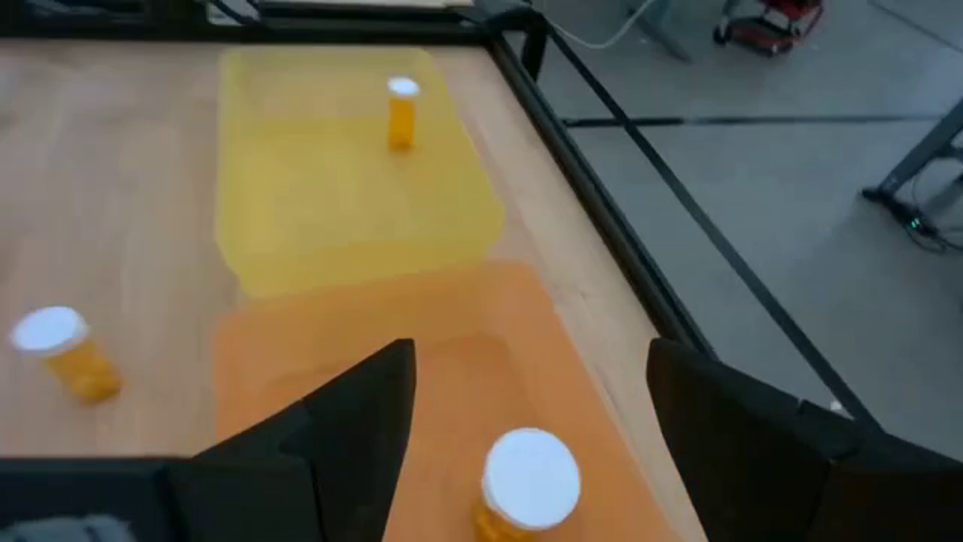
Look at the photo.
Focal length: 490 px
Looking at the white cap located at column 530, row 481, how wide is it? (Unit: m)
~0.043 m.
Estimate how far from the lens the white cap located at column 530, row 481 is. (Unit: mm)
~221 mm.
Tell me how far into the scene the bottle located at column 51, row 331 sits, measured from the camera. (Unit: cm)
~23.8 cm.
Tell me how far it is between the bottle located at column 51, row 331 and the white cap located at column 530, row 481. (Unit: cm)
~24.3 cm.
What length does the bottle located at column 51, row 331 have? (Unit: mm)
~63 mm.
